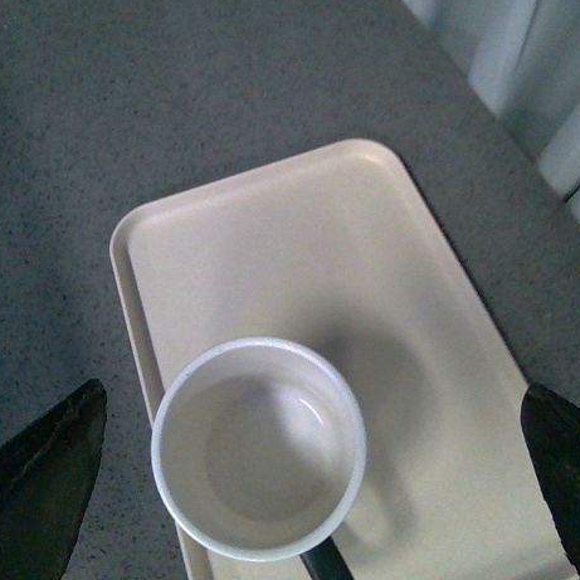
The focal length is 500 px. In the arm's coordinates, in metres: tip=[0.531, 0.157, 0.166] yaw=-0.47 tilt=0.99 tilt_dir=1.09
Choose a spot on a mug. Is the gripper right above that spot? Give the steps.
Mug: pixel (257, 447)
Going straight down, the gripper lands at: (275, 484)
Gap right in the image ≈ -0.011 m
Gap up in the image ≈ 0.021 m
Image right, in the arm's axes = (cos(yaw), sin(yaw)) = (cos(-0.47), sin(-0.47)) = (0.892, -0.453)
Image up, in the arm's axes = (-sin(yaw), cos(yaw)) = (0.453, 0.892)
Move = gap right × image right + gap up × image up = -0.011 × (0.892, -0.453) + 0.021 × (0.453, 0.892) = (0.000, 0.024) m
Target = tip + move = (0.531, 0.157) + (0.000, 0.024) = (0.531, 0.181) m
Length of the move = √(0.000² + 0.024²) = 0.024 m
Lined up (within 0.02 m)? 0.024 ≥ 0.02, so no
